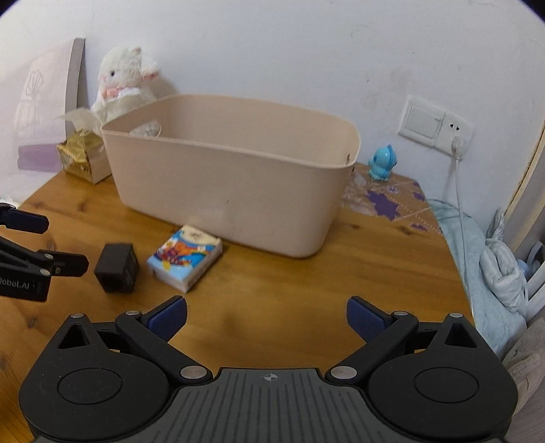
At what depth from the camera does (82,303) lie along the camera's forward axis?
199mm

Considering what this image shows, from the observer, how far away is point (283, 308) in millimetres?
230

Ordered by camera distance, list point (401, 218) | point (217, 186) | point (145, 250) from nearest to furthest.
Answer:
point (217, 186) → point (145, 250) → point (401, 218)

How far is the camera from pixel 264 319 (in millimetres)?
220

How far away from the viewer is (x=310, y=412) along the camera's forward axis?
0.146 feet

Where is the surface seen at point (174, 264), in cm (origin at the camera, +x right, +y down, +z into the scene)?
(-8.9, 2.3, 22.5)

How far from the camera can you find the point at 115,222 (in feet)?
0.951

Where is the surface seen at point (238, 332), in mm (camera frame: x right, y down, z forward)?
(-27, 78, 207)

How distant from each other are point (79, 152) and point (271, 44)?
40.0 cm

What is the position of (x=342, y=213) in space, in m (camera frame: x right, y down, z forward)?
(0.104, -0.038, 0.354)

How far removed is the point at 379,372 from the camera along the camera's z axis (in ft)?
0.181

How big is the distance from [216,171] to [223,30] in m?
0.393

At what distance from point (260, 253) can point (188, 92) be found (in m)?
0.424

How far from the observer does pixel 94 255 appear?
24.6 centimetres

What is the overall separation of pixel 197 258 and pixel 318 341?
135 millimetres

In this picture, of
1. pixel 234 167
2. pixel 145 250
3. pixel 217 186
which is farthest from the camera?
pixel 145 250

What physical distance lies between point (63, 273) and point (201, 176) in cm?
14.4

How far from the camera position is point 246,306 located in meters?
0.227

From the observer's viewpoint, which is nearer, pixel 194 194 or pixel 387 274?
pixel 194 194

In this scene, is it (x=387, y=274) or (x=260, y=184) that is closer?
(x=260, y=184)

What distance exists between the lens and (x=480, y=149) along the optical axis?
15.75 inches

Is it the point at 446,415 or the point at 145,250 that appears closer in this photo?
the point at 446,415

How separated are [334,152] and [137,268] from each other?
0.988 ft
